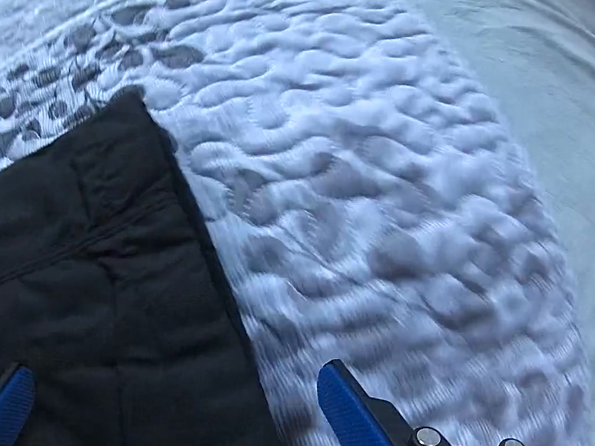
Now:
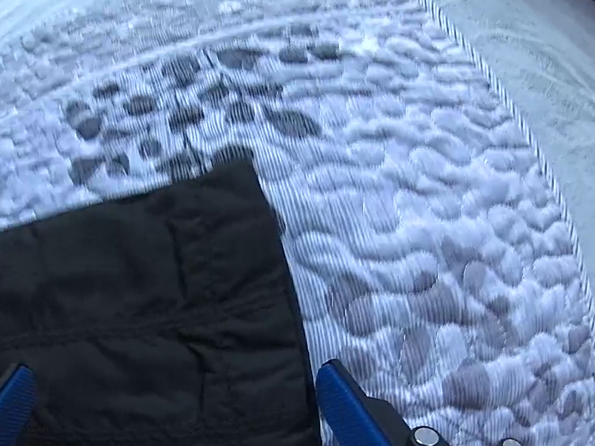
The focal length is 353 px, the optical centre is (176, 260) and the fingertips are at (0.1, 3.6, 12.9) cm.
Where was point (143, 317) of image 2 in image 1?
[57, 246]
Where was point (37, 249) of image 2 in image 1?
out of view
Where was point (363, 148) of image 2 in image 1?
[247, 61]
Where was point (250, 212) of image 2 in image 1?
[135, 132]
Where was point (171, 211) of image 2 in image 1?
[72, 151]
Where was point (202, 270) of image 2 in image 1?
[100, 191]
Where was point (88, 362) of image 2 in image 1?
[16, 299]
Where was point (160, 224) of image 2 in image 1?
[64, 165]
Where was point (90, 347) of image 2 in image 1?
[15, 285]
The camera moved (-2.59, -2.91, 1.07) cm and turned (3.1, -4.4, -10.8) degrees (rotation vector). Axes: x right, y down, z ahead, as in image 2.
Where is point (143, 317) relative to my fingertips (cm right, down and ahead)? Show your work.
Match in image 1: (57, 246)
Lens distortion: small
With the camera's turn undone = (57, 246) rotated by (-3.1, 4.4, 10.8) degrees = (89, 246)
Shift in y = 246 − 317 = -71 px
Pixels from centre = 246 − 260 = -14 px
Depth = (focal length × move down − pixels from centre × move ahead) / shift = (353 × (-2.91) − (-14) × 1.07) / (-71) = (-1027.23 − (-14.98)) / (-71) = -1012.25 / (-71) = 14.3 cm
Right of the camera = (x − centre x) × depth / focal length = (143 − 176) × 14.3 / 353 = -1.3 cm
Down from the camera = (y − centre y) × depth / focal length = (317 − 260) × 14.3 / 353 = 2.3 cm
From the fingertips = (right, down, depth) − fingertips = (-1.3, 2.3, 14.3) − (0.1, 3.6, 12.9) = (-1.4, -1.3, 1.4) cm
Would closing now pinch that exact spot? no
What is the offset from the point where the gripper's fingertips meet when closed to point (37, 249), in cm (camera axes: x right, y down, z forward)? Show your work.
Match in image 1: out of view, so can't triangulate
Depth ≈ 17.1 cm
Right of the camera ≈ -7.1 cm
Down from the camera ≈ -0.6 cm
From the fingertips = (right, down, depth) − fingertips = (-7.1, -0.6, 17.1) − (0.1, 3.6, 12.9) = (-7.2, -4.2, 4.2) cm
Would closing now pinch that exact spot? no
